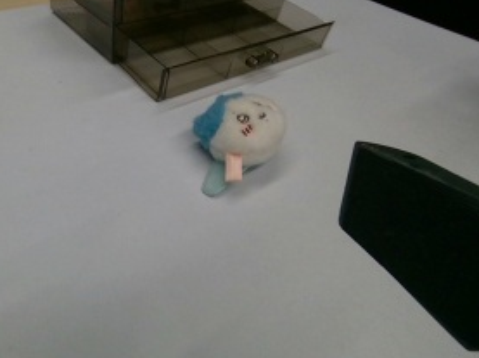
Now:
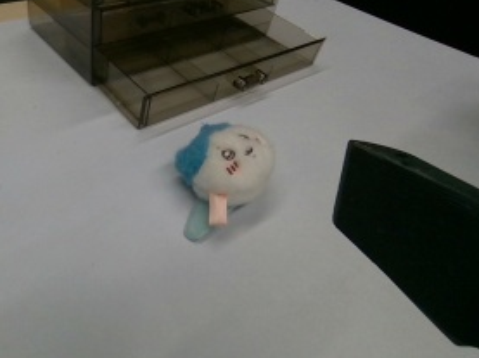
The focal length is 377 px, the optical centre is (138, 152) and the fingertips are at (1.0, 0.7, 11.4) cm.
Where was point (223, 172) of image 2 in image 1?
[239, 133]
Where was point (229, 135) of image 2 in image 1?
[243, 103]
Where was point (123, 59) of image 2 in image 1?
[142, 38]
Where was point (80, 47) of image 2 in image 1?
[102, 27]
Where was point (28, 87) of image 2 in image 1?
[52, 65]
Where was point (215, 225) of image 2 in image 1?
[231, 182]
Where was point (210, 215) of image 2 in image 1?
[226, 173]
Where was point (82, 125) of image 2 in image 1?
[104, 98]
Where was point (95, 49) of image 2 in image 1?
[117, 28]
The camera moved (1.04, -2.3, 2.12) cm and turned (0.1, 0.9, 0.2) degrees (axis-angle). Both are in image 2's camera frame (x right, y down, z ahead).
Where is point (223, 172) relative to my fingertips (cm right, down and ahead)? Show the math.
Same point in image 1: (239, 133)
Lens distortion: small
Without the rotation = (239, 133) rotated by (-0.1, -0.9, -0.2) degrees = (233, 133)
Shift in y = 133 - 172 = -39 px
Pixels from centre = 133 - 152 = -19 px
Depth = (focal length · move down - pixels from centre · move ahead) / shift = (377 · (-2.3) - (-19) · 2.12) / (-39) = (-867.1 - (-40.28)) / (-39) = -826.82 / (-39) = 21.2 cm
Right of the camera = (x - centre x) · depth / focal length = (223 - 138) · 21.2 / 377 = 4.8 cm
Down from the camera = (y - centre y) · depth / focal length = (172 - 152) · 21.2 / 377 = 1.1 cm
Offset = (right, down, depth) - fingertips = (4.8, 1.1, 21.2) - (1.0, 0.7, 11.4) = (3.8, 0.4, 9.8) cm
Between the fingers? no
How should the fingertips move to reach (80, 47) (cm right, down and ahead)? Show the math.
Same point in image 1: (102, 27)
Lens distortion: small
Without the rotation = (102, 27) rotated by (-0.1, -0.9, -0.2) degrees = (96, 28)
Shift in y = 28 - 47 = -19 px
Pixels from centre = 28 - 152 = -124 px
Depth = (focal length · move down - pixels from centre · move ahead) / shift = (377 · (-2.3) - (-124) · 2.12) / (-19) = (-867.1 - (-262.88)) / (-19) = -604.22 / (-19) = 31.8 cm
Right of the camera = (x - centre x) · depth / focal length = (80 - 138) · 31.8 / 377 = -4.9 cm
Down from the camera = (y - centre y) · depth / focal length = (47 - 152) · 31.8 / 377 = -8.9 cm
Offset = (right, down, depth) - fingertips = (-4.9, -8.9, 31.8) - (1.0, 0.7, 11.4) = (-5.9, -9.6, 20.4) cm
Between the fingers? no
